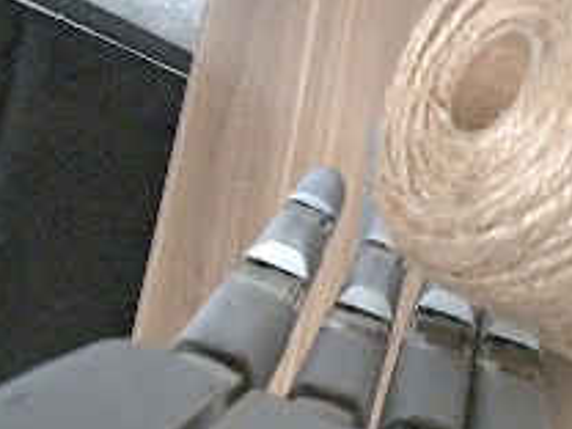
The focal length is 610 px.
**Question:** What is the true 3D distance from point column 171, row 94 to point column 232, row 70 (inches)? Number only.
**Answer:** 4.1

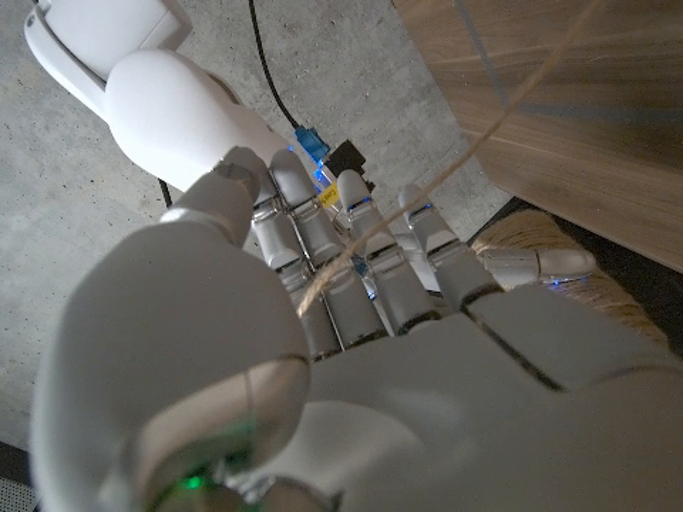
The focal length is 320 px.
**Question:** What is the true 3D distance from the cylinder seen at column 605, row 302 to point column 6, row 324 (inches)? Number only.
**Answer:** 46.6

